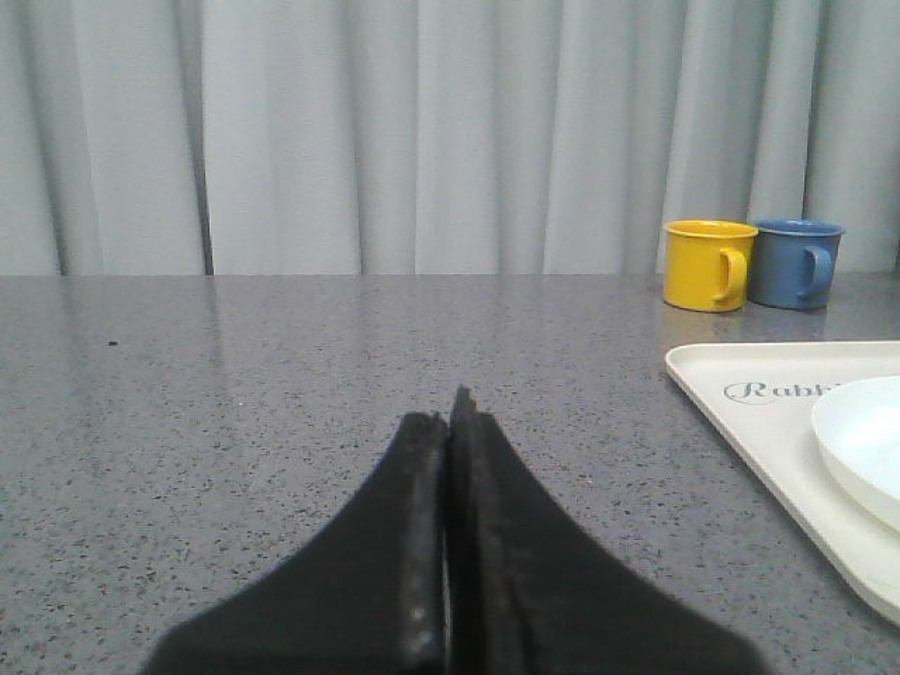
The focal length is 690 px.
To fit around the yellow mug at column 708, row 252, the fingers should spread 6.6 centimetres.
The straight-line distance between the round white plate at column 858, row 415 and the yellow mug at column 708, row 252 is 23.0 centimetres.
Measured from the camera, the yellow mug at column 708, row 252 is 56.9 centimetres away.
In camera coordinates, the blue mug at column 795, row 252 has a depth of 57.7 centimetres.
